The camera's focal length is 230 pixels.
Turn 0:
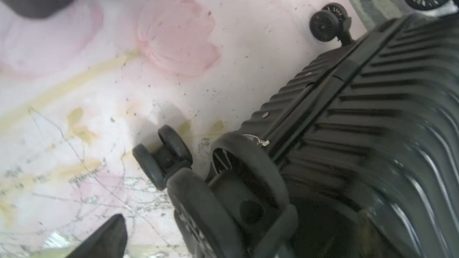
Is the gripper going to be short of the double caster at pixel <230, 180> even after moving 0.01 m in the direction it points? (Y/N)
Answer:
Y
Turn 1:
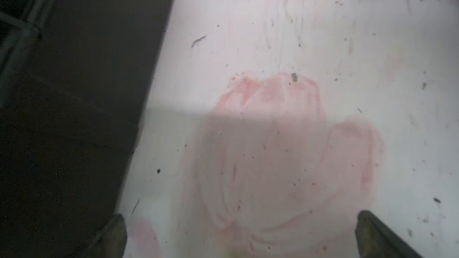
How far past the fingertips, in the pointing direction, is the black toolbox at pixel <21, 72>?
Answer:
Looking down the gripper's axis, the fingertips are behind the black toolbox at pixel <21, 72> by 0.018 m.
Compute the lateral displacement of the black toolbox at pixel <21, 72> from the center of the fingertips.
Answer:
The arm's lateral step to align the jaws with the black toolbox at pixel <21, 72> is 0.082 m left.
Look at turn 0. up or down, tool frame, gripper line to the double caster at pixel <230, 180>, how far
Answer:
Measured in the wrist cam image, the double caster at pixel <230, 180>'s vertical distance from the end effector's aim line is 0.002 m up.
